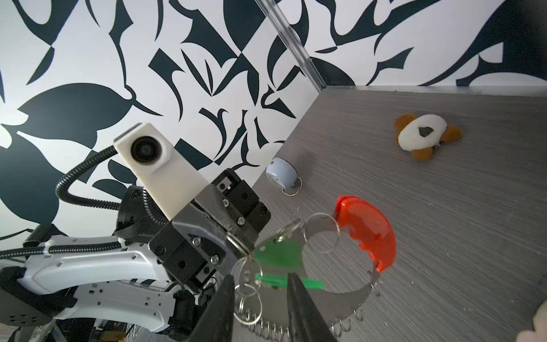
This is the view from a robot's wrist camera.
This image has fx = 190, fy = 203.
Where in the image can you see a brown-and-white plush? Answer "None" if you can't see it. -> (423,136)
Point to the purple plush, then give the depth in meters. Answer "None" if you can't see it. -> None
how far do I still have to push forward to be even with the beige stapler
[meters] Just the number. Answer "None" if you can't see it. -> None
